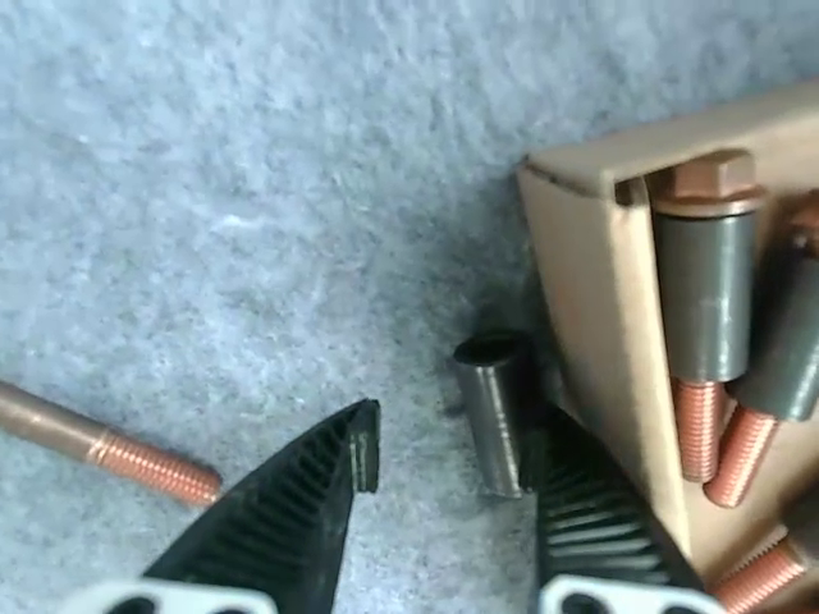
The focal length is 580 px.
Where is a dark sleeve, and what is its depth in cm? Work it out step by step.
Pixel: (498, 409)
Endpoints: (470, 422), (545, 402)
Size in the image = sqrt((545 - 470)**2 + (422 - 402)**2) = 78 px
Real size ~ 1.6 cm
Distance from the camera = focal length * real size / size in the image = 580 * 1.6 / 78 = 11.9 cm
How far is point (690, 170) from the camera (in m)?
0.091
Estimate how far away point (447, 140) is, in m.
0.104
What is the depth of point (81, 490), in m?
0.131
